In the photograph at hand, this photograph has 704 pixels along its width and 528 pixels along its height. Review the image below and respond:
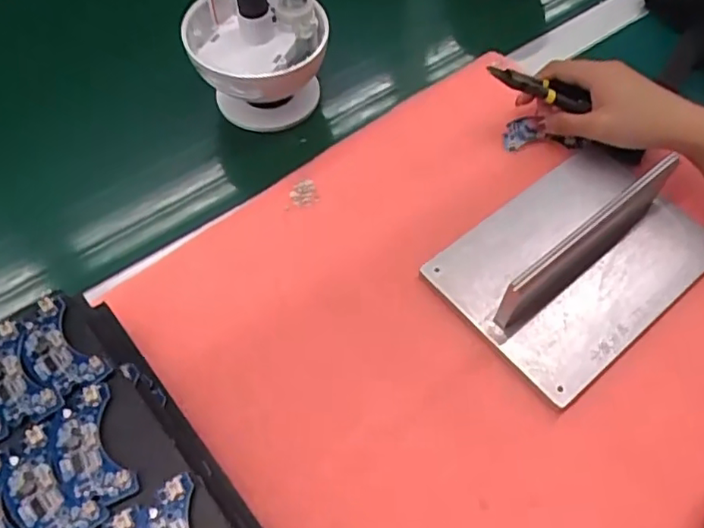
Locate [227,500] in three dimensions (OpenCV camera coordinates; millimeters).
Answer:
(-68, 130, 338)

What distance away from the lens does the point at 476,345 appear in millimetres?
421

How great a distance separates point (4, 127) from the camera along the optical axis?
45.72 inches

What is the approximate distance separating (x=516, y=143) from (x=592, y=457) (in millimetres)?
278

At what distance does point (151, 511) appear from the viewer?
308mm

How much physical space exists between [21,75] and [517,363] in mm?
998

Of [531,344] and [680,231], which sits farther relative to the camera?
[680,231]

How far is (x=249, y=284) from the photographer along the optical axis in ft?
1.509

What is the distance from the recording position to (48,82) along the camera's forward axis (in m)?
1.043

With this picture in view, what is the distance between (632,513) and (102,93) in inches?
39.33

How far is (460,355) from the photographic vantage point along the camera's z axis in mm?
421

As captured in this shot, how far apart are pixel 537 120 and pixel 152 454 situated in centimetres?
39.6

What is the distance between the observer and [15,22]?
96.1 centimetres

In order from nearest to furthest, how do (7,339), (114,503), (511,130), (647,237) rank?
(114,503) → (7,339) → (647,237) → (511,130)

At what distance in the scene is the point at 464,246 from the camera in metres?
0.459

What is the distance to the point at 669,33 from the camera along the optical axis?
610 millimetres

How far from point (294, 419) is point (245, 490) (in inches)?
2.07

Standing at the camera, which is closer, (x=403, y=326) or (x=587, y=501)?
(x=587, y=501)

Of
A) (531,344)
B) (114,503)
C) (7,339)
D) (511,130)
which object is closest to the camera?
(114,503)

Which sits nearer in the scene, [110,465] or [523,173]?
[110,465]

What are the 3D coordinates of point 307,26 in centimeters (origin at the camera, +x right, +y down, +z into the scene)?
(-3.7, -20.4, 52.1)

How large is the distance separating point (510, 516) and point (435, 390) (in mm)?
91

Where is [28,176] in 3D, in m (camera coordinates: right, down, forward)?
(-0.661, -0.180, 1.283)
